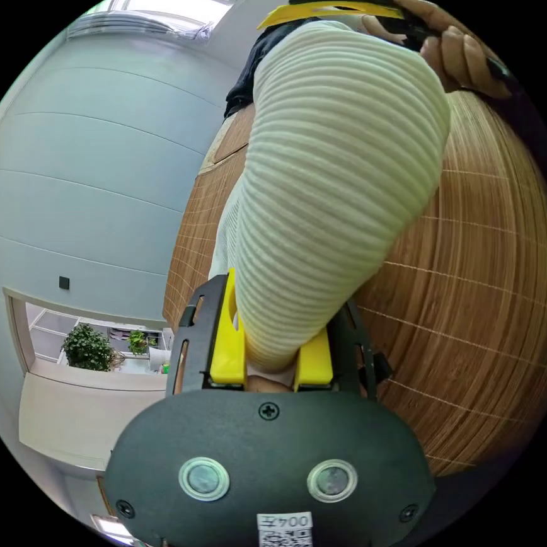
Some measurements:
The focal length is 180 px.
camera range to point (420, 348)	21.6 cm
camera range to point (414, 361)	21.8 cm
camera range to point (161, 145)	159.0 cm
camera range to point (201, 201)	105.4 cm
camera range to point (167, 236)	198.2 cm
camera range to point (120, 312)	180.1 cm
